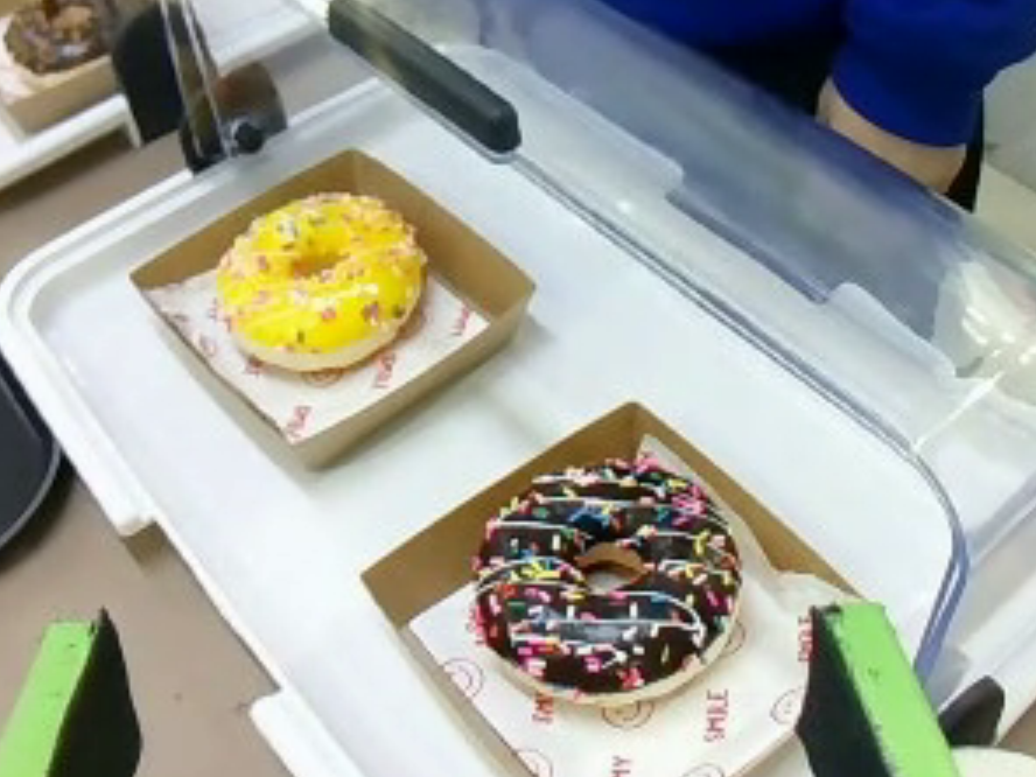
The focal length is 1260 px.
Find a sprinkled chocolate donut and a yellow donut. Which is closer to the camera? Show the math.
Sprinkled chocolate donut: at (635, 635), depth ≈ 41.0 cm
Yellow donut: at (323, 274), depth ≈ 55.3 cm
Compare the depths: 41.0 < 55.3
Answer: sprinkled chocolate donut
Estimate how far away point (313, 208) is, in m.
0.579
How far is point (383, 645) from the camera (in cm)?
45.2
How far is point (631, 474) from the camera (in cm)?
45.6
